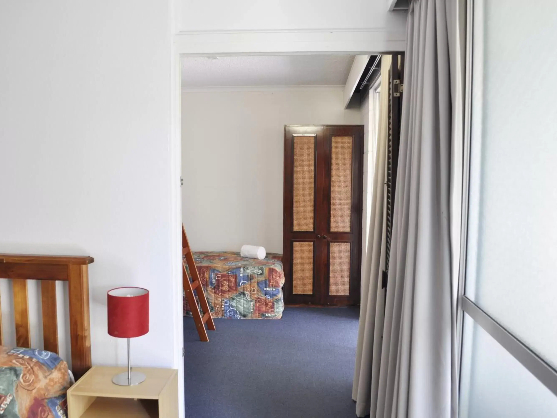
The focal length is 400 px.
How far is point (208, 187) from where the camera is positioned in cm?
477

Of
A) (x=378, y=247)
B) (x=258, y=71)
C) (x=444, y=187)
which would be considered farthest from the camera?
(x=258, y=71)

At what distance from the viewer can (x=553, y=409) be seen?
1034 millimetres

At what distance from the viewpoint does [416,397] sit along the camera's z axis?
1.49 meters

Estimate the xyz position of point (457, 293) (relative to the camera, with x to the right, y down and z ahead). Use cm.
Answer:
(67, 32, 151)

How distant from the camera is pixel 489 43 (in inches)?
54.7

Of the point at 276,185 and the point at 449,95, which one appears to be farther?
the point at 276,185

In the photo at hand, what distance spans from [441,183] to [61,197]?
175 centimetres

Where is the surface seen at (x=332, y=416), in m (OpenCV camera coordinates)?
(0.31, 1.21, 2.34)

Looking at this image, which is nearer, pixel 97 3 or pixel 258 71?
pixel 97 3

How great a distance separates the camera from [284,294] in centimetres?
434

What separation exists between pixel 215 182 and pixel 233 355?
2.22m

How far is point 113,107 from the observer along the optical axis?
1.94 meters

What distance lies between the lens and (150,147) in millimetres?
1933

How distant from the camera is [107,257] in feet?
6.51

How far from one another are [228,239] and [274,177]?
0.92m

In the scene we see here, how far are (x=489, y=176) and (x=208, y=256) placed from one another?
11.2 ft

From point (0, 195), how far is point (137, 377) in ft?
3.75

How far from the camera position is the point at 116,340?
6.64ft

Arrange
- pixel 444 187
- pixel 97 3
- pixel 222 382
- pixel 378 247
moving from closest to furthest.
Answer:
pixel 444 187
pixel 97 3
pixel 378 247
pixel 222 382

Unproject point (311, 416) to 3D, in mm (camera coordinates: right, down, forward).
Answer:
(189, 1209, 2339)

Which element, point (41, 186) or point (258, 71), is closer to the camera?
point (41, 186)

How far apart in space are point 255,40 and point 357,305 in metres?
3.14
